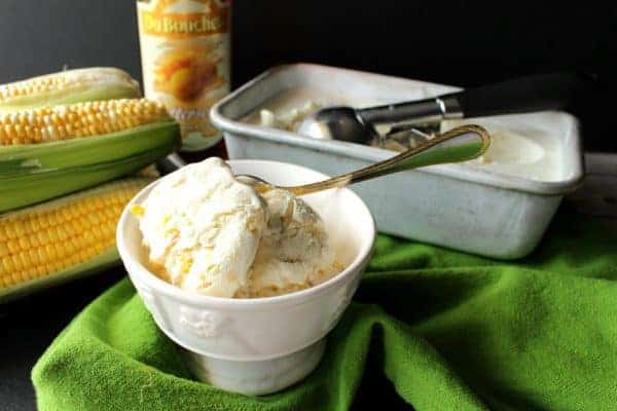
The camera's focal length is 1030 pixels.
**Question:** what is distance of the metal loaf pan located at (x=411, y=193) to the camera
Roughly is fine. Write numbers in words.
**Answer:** five hundred seventy-nine millimetres

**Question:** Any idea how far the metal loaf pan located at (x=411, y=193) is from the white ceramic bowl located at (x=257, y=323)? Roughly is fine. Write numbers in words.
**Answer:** one hundred sixty-eight millimetres

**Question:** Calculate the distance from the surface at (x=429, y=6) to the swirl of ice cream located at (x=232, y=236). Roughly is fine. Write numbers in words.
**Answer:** three hundred seventeen millimetres

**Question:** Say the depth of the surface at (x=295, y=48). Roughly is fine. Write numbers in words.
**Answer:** seven hundred thirty-six millimetres

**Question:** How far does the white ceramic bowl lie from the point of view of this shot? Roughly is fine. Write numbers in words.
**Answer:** four hundred forty-three millimetres

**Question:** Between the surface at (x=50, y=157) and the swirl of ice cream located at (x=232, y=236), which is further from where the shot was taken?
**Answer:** the surface at (x=50, y=157)

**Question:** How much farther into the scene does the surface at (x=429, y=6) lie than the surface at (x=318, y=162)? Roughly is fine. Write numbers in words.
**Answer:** one hundred ten millimetres

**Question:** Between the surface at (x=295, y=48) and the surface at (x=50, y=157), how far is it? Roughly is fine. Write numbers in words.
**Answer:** two hundred forty-three millimetres

